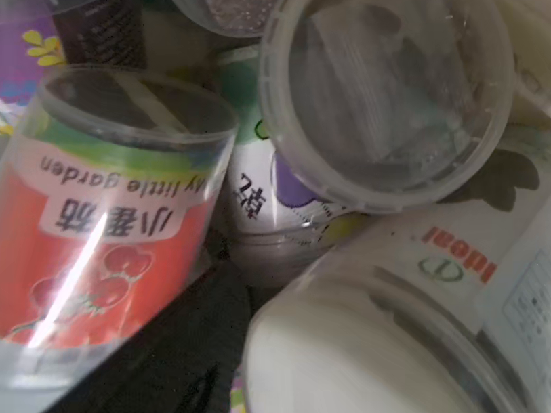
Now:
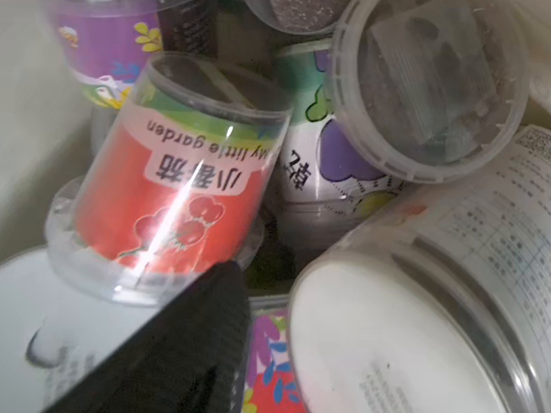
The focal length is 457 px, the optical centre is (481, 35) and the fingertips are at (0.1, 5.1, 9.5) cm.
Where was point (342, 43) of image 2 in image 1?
[273, 36]
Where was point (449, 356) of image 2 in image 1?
[434, 407]
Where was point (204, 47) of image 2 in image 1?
[124, 55]
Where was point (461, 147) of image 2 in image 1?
[427, 167]
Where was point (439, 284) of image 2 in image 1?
[418, 322]
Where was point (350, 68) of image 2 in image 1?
[279, 68]
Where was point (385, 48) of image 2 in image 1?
[331, 43]
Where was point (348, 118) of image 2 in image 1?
[282, 137]
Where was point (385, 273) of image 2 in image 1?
[353, 313]
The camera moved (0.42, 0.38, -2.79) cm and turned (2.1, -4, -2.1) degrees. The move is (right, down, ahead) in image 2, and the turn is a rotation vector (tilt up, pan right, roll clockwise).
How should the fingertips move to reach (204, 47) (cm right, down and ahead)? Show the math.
In image 1: (124, 55)
Lens distortion: small
Without the rotation = (124, 55) rotated by (-2.1, 4, 2.1) degrees = (171, 58)
Disparity in x = 171 − 204 = -33 px
Pixels from centre = 171 − 481 = -310 px
Depth = (focal length × move right − pixels from centre × move ahead) ÷ disparity = (457 × 0.42 − (-310) × (-2.79)) ÷ (-33) = (191.94 − 864.9) ÷ (-33) = -672.96 ÷ (-33) = 20.4 cm
Right of the camera = (x − centre x) × depth ÷ focal length = (204 − 481) × 20.4 ÷ 457 = -12.4 cm
Down from the camera = (y − centre y) × depth ÷ focal length = (47 − 35) × 20.4 ÷ 457 = 0.5 cm
From the fingertips = (right, down, depth) − fingertips = (-12.4, 0.5, 20.4) − (0.1, 5.1, 9.5) = (-12.5, -4.6, 10.9) cm
Between the fingers? no
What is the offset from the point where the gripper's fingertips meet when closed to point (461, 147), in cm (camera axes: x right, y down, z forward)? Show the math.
In image 1: (427, 167)
Lens distortion: small
Without the rotation = (427, 167) rotated by (-2.1, 4, 2.1) degrees = (454, 183)
Disparity in y = 183 − 147 = 36 px
Pixels from centre = 183 − 35 = 148 px
Depth = (focal length × move down − pixels from centre × move ahead) ÷ disparity = (457 × 0.38 − 148 × (-2.79)) ÷ 36 = (173.66 − (-412.92)) ÷ 36 = 586.58 ÷ 36 = 16.3 cm
Right of the camera ≈ -0.7 cm
Down from the camera ≈ 3.7 cm
From the fingertips = (right, down, depth) − fingertips = (-0.7, 3.7, 16.3) − (0.1, 5.1, 9.5) = (-0.8, -1.4, 6.8) cm
Between the fingers? no
